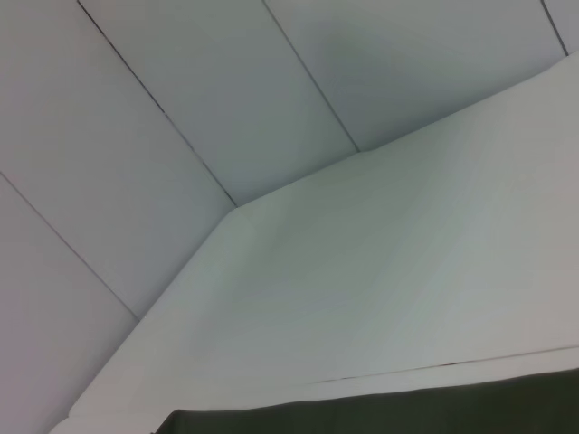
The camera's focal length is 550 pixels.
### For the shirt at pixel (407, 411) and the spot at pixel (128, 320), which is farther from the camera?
spot at pixel (128, 320)

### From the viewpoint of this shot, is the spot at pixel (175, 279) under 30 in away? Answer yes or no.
no

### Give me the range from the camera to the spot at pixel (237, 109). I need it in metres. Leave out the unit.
1.118

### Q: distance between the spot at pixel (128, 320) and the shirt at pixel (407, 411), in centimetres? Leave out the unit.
74.0

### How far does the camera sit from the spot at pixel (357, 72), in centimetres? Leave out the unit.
95.4

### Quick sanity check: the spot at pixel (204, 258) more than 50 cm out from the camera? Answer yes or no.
yes

